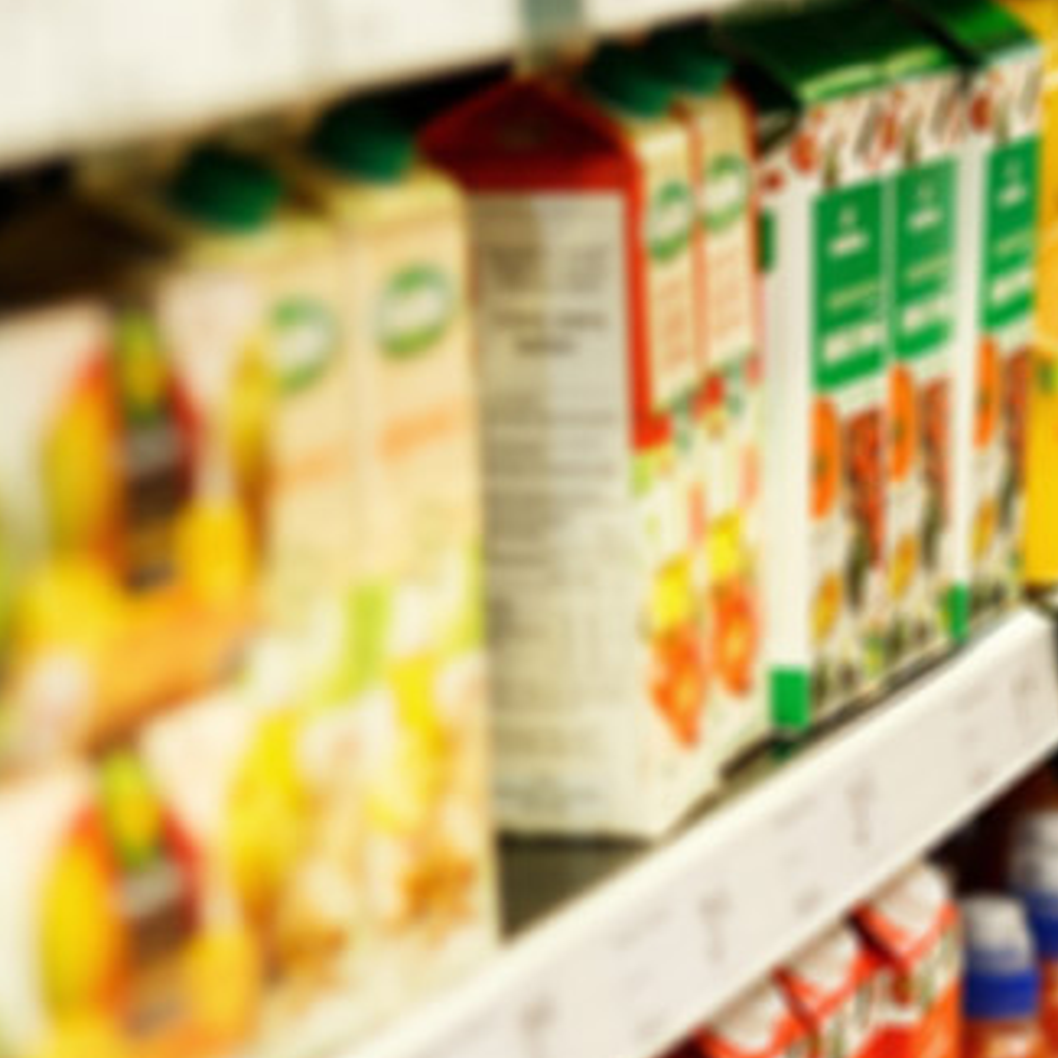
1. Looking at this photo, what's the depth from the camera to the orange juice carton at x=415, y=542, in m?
1.334
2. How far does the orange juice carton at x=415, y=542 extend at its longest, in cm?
23.4
